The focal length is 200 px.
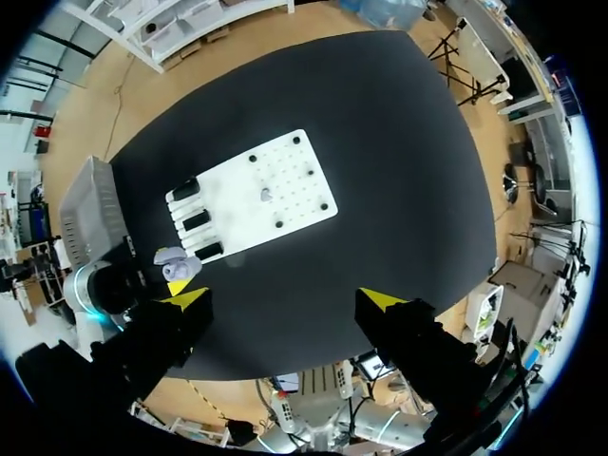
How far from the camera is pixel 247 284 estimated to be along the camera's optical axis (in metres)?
0.363

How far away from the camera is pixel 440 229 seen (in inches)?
12.61

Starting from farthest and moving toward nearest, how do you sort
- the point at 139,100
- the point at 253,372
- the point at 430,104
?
the point at 139,100 > the point at 253,372 > the point at 430,104

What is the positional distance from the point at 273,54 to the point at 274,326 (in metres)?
0.560

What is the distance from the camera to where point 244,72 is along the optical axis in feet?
1.030

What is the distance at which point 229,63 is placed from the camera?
1.007 m

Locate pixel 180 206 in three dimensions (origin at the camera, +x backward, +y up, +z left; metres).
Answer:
(-0.346, 0.029, 0.213)

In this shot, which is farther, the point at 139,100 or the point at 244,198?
the point at 139,100

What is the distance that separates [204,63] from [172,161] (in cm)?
128.4

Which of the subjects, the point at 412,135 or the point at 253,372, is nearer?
the point at 412,135

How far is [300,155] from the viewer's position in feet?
1.055

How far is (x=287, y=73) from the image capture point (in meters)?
0.309

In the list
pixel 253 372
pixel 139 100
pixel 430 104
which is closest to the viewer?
pixel 430 104

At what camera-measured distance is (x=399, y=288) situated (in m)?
0.340

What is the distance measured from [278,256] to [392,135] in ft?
0.999

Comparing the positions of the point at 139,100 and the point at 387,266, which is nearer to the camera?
the point at 387,266

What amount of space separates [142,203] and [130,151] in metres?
0.141

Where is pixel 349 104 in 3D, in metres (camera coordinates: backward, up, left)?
(-0.308, 0.212, -0.104)

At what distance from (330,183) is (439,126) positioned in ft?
0.909

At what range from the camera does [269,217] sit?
0.337 meters

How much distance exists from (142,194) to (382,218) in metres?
0.496

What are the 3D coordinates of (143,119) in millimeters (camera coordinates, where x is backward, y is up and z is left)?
(-1089, 792, 1141)

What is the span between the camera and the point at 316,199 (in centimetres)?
32.9
